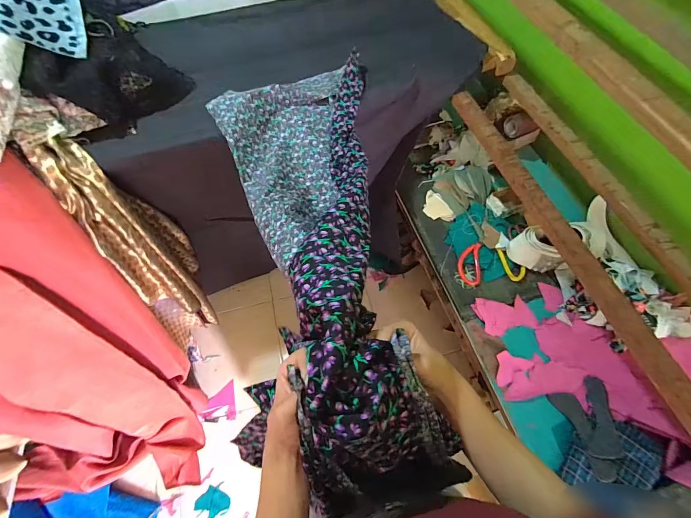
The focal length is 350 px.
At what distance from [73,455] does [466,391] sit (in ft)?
4.20

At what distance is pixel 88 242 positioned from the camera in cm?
73.4

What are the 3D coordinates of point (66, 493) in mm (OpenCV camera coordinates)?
(-854, 720, 1063)

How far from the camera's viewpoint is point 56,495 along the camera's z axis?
1.05 meters

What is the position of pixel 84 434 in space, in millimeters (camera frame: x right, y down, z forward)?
(-760, 513, 1012)

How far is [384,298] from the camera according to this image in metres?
1.45

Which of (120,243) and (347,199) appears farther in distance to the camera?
(120,243)

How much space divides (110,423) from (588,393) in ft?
4.12

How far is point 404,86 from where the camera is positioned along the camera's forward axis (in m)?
0.80

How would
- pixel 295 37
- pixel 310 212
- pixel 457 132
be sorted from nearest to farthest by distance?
1. pixel 310 212
2. pixel 295 37
3. pixel 457 132

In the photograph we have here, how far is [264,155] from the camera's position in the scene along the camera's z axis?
0.70 metres

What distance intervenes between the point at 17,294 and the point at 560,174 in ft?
4.28

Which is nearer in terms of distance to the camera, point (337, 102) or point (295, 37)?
point (337, 102)

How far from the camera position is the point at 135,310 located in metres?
0.87

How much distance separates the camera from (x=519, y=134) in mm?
926

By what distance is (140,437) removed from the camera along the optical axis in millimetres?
1138

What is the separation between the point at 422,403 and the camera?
34.3 cm

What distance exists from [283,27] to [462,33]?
0.47 meters

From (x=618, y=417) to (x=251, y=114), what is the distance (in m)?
0.93

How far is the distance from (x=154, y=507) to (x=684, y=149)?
5.008 feet

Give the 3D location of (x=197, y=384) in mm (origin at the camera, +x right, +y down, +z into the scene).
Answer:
(-527, 446, 1235)

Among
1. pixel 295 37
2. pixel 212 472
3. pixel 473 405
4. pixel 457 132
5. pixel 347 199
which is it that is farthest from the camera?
pixel 212 472

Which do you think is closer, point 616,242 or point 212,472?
point 616,242
